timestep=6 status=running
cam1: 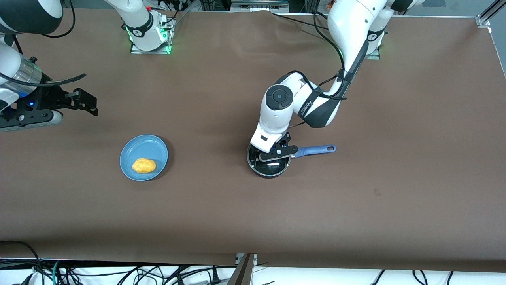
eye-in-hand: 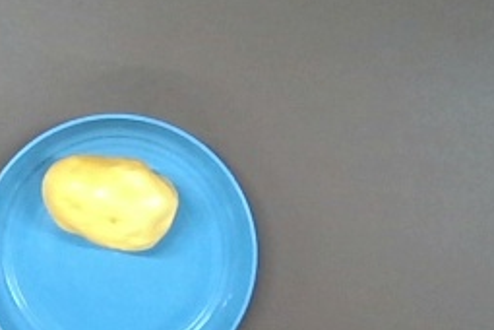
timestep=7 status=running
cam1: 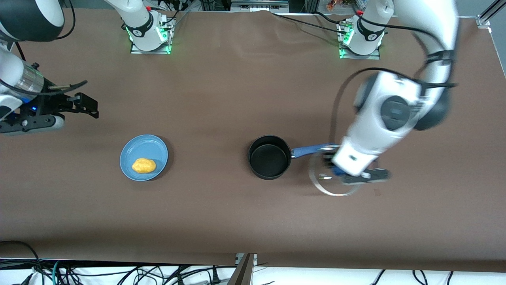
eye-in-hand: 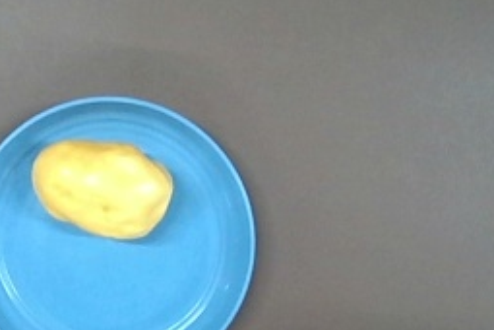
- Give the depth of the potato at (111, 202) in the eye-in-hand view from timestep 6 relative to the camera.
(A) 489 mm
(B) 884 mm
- A
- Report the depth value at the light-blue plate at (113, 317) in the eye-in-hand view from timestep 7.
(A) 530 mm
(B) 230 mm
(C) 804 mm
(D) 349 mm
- A
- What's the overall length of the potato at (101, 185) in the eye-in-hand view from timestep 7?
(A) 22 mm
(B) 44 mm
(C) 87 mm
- C
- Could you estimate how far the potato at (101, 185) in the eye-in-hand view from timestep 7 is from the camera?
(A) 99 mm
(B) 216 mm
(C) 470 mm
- C
